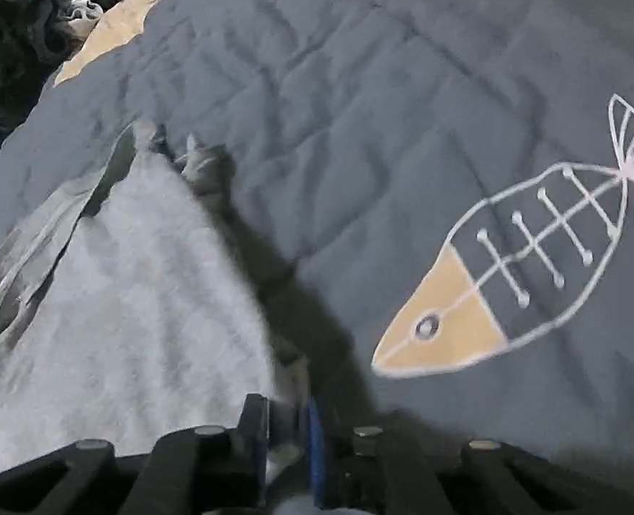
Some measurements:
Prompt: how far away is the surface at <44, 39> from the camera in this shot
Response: 66.3 cm.

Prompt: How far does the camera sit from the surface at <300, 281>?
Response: 23.0 cm.

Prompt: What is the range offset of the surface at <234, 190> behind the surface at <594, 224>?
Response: 12.4 cm.

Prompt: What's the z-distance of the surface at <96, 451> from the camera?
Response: 8.1 cm.

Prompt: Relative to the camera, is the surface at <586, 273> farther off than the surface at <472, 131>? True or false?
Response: False.

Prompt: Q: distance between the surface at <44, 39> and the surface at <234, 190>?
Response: 58.6 cm.

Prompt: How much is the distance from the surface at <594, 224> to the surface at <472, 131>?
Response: 7.0 cm.

